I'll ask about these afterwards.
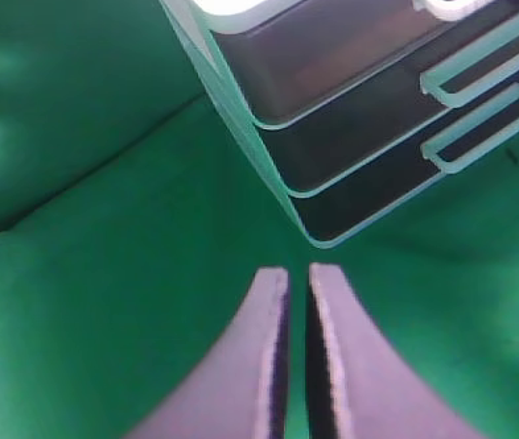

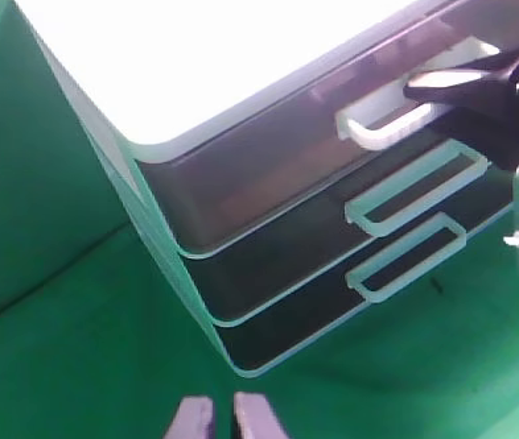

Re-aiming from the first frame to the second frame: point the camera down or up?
up
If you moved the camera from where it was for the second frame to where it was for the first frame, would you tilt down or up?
down
